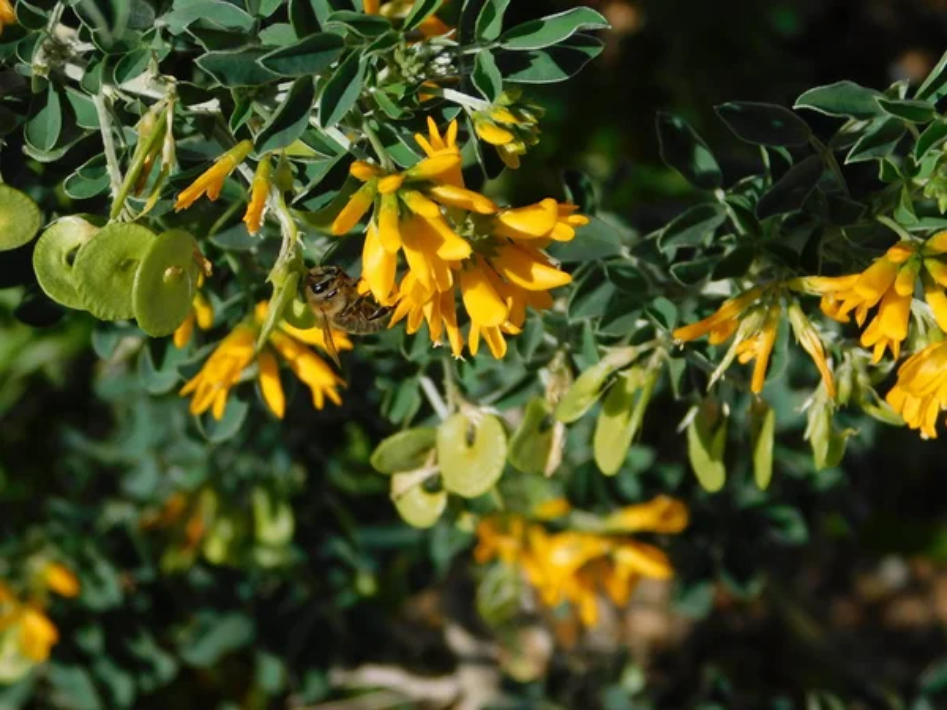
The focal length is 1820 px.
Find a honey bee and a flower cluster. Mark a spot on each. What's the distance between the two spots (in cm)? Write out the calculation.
Honey bee: at (341, 305), depth ≈ 23.3 cm
Flower cluster: at (453, 248), depth ≈ 20.7 cm
Gap across the image ≈ 1.6 cm
Depth gap = 23.3 - 20.7 = 2.6 cm
Total distance = √(gap across the image² + depth gap²) = √(1.6² + 2.6²) = 3.1 cm
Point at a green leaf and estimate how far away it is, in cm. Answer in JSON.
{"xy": [551, 29], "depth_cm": 22.5}
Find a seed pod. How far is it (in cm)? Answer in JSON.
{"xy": [616, 423], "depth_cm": 25.1}
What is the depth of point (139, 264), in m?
0.212
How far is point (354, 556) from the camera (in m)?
0.375
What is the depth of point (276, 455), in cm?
35.6
